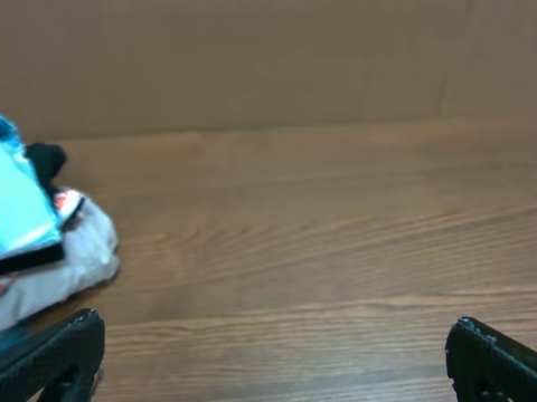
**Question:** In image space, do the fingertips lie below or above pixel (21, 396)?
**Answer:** above

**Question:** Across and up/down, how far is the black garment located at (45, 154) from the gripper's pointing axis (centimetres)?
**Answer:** left 24.9 cm; down 5.1 cm

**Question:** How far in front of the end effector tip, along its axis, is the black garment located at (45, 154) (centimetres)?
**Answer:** 29.6 cm

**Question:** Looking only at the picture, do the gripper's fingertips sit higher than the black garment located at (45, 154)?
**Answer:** no

